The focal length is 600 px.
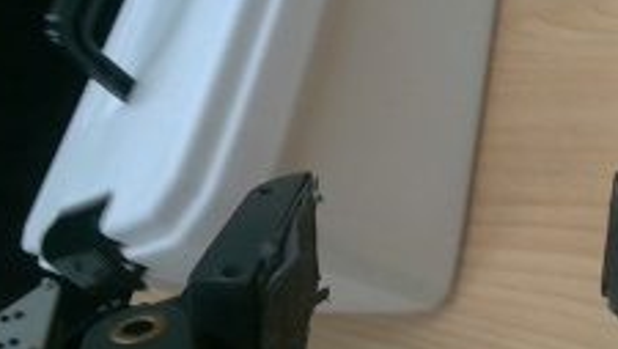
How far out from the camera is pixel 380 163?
0.244 metres

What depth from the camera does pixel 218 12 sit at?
22.6cm

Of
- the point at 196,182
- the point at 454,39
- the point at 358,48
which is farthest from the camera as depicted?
the point at 454,39

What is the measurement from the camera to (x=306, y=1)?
223mm

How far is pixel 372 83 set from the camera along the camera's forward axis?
24.6 cm

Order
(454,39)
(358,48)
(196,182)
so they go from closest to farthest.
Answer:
(196,182) < (358,48) < (454,39)

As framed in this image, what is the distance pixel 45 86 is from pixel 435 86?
3.402 ft

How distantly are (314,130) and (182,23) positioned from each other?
0.258 feet

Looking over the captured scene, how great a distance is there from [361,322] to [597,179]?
0.145m

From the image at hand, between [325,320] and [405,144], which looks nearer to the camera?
[405,144]

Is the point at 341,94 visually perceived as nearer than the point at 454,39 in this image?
Yes

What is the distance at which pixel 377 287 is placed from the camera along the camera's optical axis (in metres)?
0.246

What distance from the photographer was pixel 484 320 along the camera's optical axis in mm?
251

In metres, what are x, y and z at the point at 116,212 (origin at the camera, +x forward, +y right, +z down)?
(0.222, -0.065, 0.014)

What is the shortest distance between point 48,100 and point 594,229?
1.122 metres

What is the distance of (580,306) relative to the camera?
0.217 meters

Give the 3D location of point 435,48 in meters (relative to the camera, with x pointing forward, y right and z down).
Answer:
(0.278, 0.060, -0.060)

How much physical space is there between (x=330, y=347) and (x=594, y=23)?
21.5cm

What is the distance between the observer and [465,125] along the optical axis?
288mm

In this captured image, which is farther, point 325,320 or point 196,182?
point 325,320

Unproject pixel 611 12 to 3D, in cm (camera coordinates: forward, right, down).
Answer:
(26.0, 14.0, -7.6)

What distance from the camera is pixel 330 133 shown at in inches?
8.94

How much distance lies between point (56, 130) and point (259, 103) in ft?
3.551
